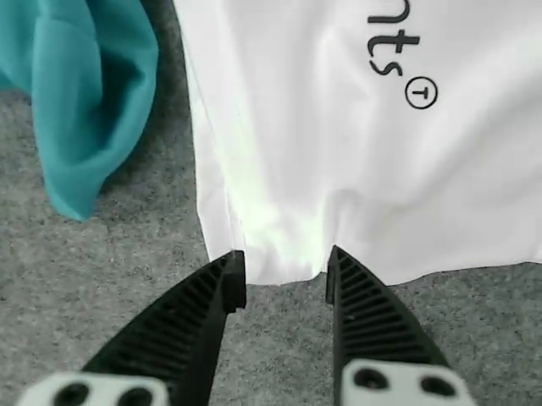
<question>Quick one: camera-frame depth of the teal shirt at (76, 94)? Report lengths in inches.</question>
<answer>4.1</answer>
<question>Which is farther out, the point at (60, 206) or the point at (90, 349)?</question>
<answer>point at (90, 349)</answer>
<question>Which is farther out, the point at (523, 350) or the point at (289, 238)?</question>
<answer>point at (523, 350)</answer>
